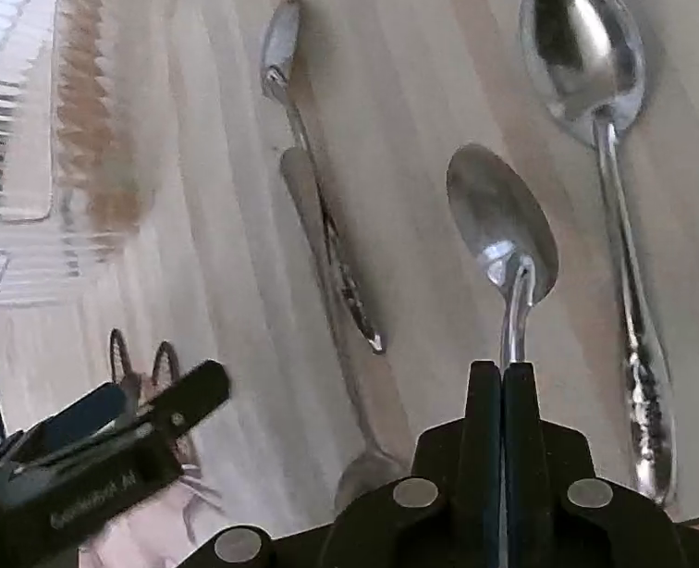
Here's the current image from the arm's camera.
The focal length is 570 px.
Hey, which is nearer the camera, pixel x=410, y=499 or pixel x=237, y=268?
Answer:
pixel x=410, y=499
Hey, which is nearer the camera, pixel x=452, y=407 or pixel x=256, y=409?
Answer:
pixel x=452, y=407
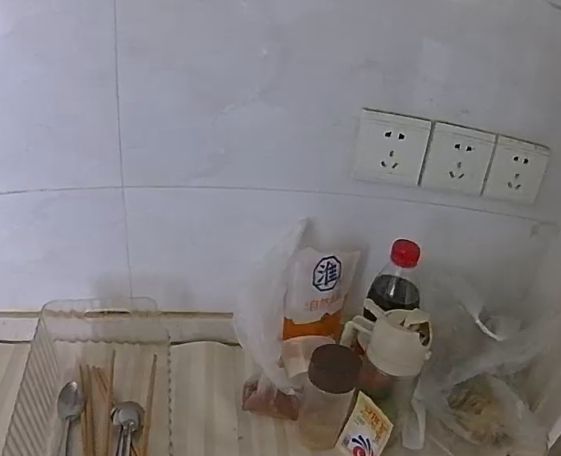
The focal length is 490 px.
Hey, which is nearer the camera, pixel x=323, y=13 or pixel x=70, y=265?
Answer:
pixel x=323, y=13
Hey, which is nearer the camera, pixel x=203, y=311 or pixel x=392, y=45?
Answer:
pixel x=392, y=45
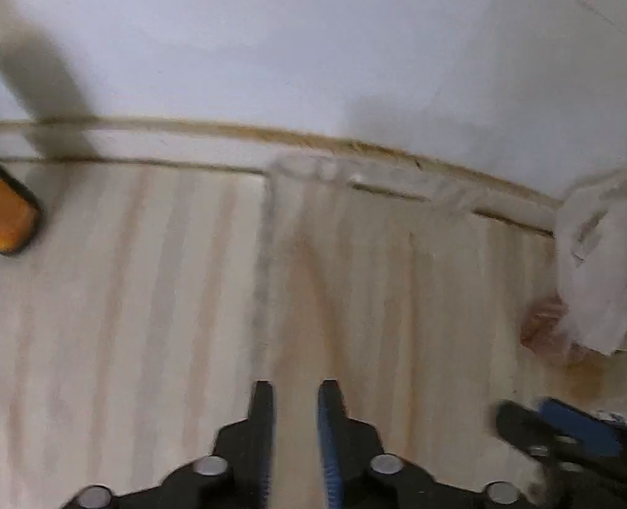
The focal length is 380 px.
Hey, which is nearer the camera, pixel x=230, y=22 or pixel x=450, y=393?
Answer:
pixel x=230, y=22
